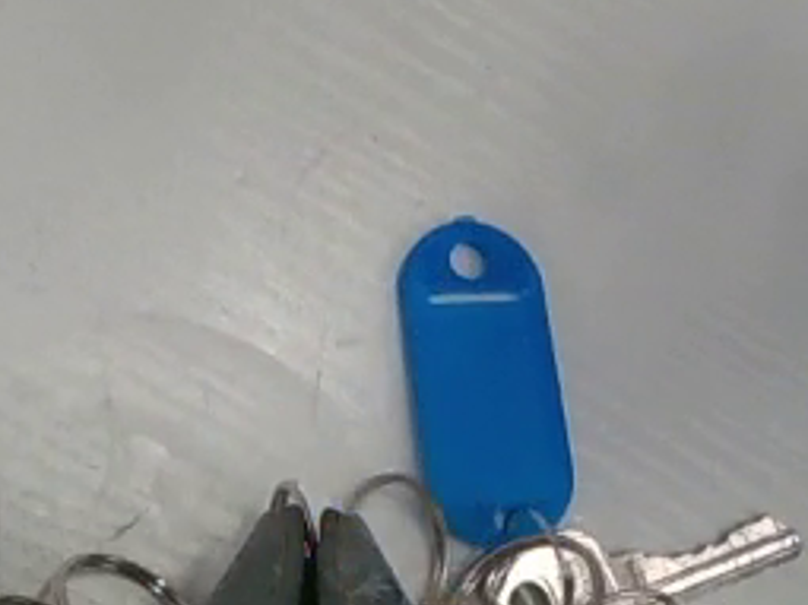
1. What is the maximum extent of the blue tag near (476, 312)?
The actual length of the blue tag near (476, 312) is close to 47 millimetres.
